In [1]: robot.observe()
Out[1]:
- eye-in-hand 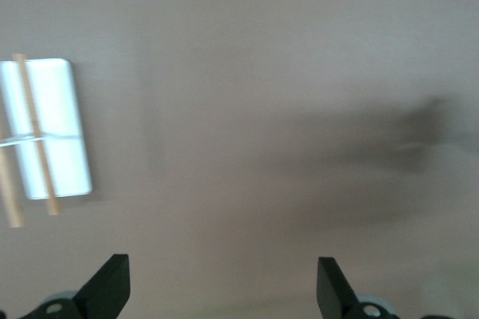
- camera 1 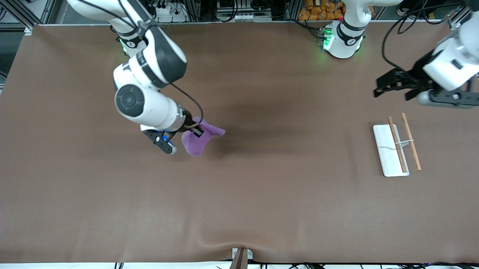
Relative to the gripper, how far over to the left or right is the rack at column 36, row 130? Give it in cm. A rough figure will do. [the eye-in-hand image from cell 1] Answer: 29 centimeters to the left
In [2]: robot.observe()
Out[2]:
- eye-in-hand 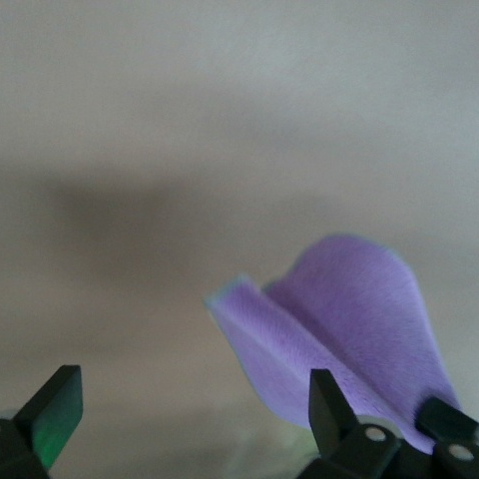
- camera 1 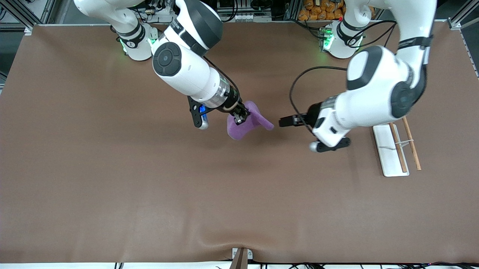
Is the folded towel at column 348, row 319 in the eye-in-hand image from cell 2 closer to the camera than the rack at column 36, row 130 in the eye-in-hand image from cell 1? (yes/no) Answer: yes
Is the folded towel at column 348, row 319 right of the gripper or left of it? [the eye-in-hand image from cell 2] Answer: right
